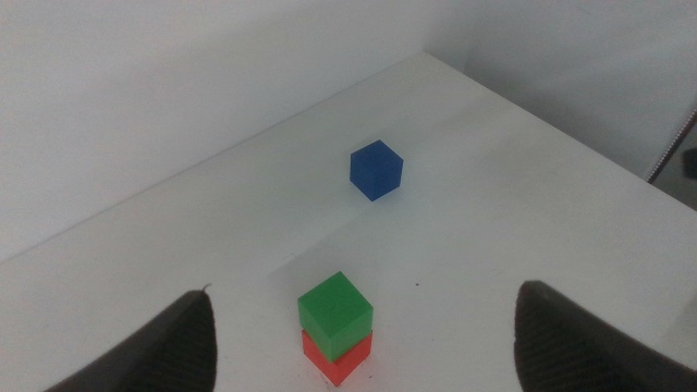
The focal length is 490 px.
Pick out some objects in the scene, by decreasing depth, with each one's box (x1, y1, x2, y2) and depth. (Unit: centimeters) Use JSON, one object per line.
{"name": "blue cube", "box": [350, 140, 403, 201], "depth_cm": 62.1}
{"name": "red cube", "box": [302, 330, 372, 387], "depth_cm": 46.9}
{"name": "green cube", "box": [297, 272, 374, 363], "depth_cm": 42.8}

